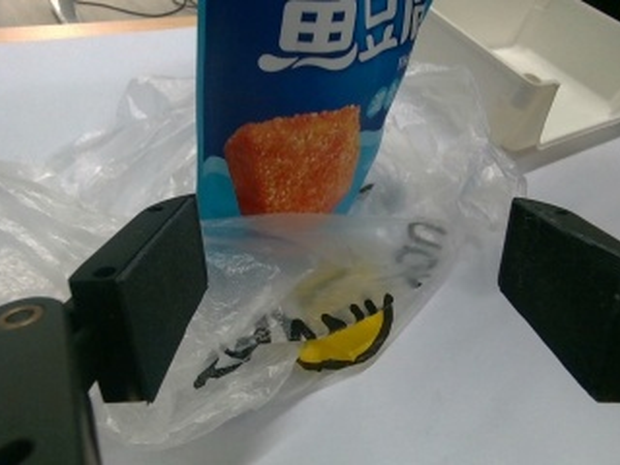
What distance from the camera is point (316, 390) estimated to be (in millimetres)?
216

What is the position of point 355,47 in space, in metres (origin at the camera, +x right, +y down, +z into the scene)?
(0.019, -0.077, 0.174)

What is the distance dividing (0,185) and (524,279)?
0.166 meters

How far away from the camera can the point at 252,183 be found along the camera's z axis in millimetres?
197

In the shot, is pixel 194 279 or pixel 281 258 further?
pixel 281 258

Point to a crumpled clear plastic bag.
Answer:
(10, 223)

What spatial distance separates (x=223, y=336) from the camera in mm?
175

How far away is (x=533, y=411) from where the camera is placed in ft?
0.761

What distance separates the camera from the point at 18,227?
14.5cm

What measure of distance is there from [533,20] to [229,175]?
56.9 cm

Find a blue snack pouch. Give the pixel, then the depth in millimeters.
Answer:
(303,117), 183 millimeters

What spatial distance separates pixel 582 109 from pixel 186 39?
46.3 cm

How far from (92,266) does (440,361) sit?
0.701 ft

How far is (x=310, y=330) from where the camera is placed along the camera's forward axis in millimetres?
193

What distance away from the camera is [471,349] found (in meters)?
0.251

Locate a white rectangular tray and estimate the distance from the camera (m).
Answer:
(535, 88), 0.331 m

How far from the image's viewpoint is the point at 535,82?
33.2 centimetres

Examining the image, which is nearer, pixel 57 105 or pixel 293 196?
pixel 293 196

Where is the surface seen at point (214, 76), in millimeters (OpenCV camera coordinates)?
(-33, -54, 147)

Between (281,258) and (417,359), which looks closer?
(281,258)
